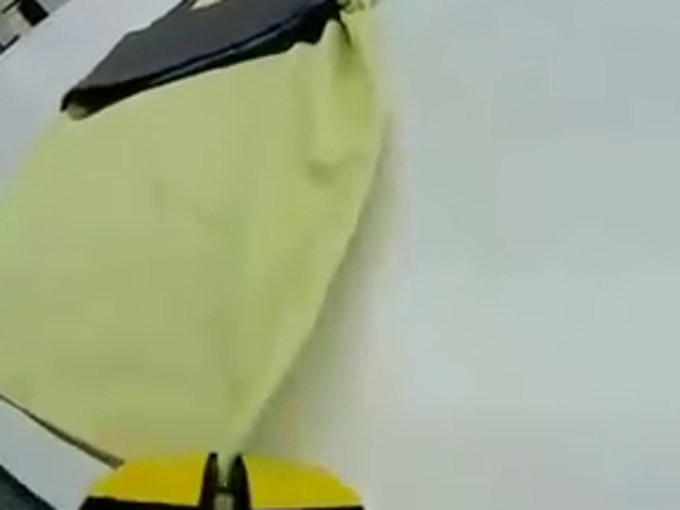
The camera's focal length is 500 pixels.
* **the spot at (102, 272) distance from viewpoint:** 21.9 cm
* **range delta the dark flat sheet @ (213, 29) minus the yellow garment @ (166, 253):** 13.9 cm
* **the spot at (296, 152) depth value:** 20.7 cm
